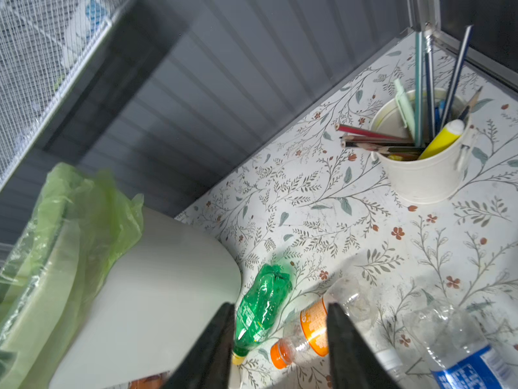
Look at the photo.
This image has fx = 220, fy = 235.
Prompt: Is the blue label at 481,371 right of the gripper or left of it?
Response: That's right.

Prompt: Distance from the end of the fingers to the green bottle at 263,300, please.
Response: approx 285 mm

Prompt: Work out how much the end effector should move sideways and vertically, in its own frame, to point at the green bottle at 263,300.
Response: Move the gripper 26 mm left and 221 mm down.

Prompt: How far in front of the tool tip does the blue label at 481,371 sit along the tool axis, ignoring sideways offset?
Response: That'd be 30 mm.

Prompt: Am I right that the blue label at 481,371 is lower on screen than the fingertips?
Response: Yes.

